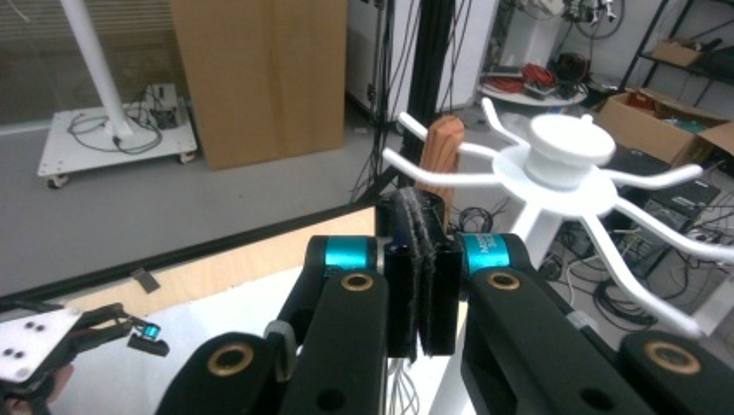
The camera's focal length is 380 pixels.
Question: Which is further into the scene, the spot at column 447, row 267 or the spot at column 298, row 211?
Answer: The spot at column 298, row 211.

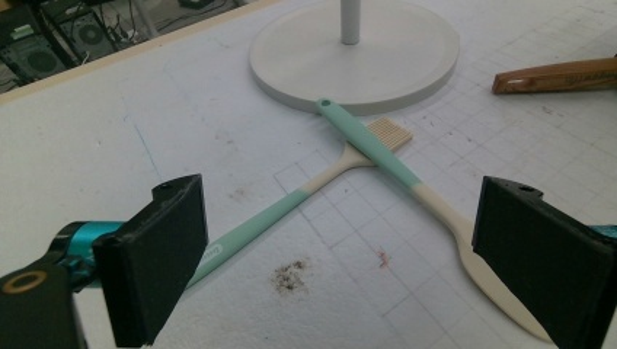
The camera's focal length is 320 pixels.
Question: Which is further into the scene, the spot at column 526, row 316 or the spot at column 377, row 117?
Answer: The spot at column 377, row 117.

